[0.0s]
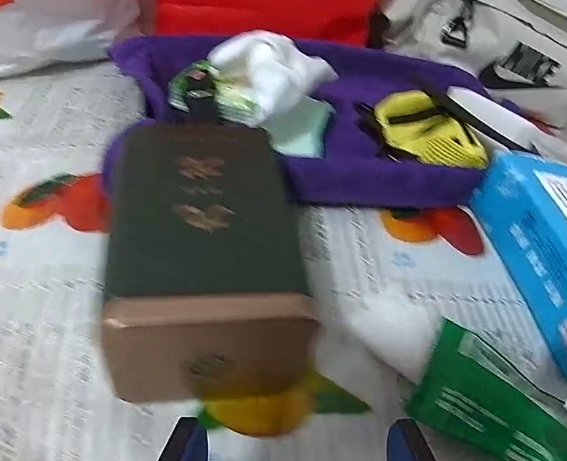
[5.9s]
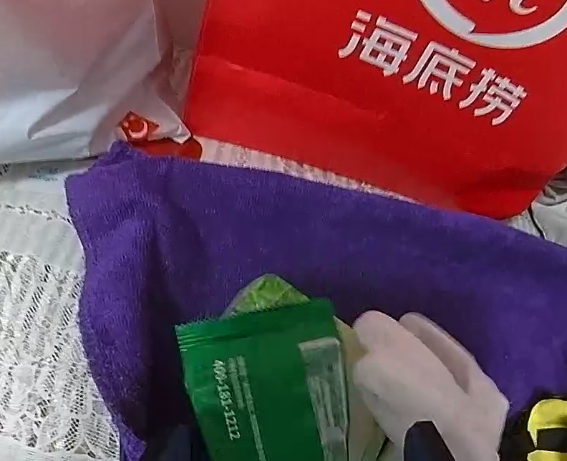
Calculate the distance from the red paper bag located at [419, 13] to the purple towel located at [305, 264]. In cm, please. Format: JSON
{"value_cm": 12.8}
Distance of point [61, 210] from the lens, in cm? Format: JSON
{"value_cm": 18.9}
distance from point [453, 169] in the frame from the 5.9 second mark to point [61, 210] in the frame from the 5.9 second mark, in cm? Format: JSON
{"value_cm": 20.9}
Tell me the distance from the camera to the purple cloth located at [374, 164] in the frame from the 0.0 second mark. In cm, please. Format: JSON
{"value_cm": 26.7}
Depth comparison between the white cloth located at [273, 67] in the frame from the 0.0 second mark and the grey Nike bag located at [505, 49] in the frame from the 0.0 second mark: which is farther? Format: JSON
{"value": "grey Nike bag"}
